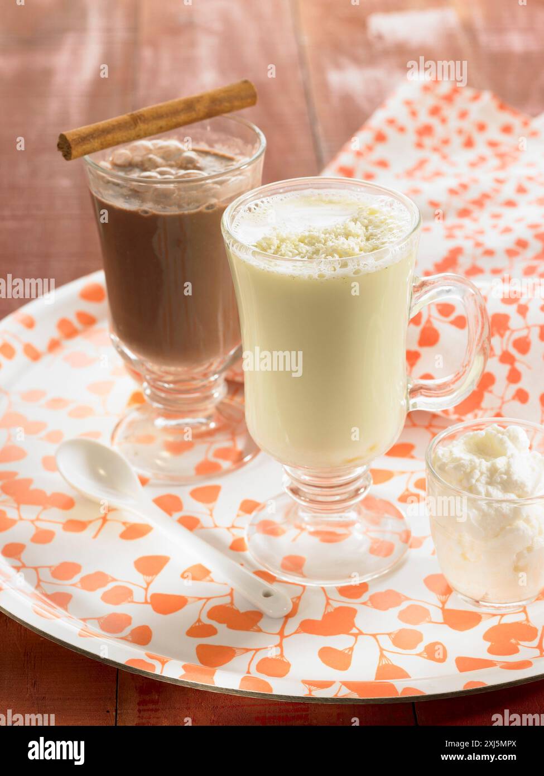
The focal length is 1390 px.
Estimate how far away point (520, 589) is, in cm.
51.4
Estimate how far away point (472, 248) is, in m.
0.67
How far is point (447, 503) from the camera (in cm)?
51.3
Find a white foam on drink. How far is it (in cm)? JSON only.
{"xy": [322, 228], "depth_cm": 51.5}
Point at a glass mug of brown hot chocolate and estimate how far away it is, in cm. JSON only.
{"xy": [178, 292], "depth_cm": 59.1}
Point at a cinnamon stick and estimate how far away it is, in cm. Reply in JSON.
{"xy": [156, 119], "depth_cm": 57.9}
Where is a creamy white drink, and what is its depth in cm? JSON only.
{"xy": [323, 322], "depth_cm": 51.1}
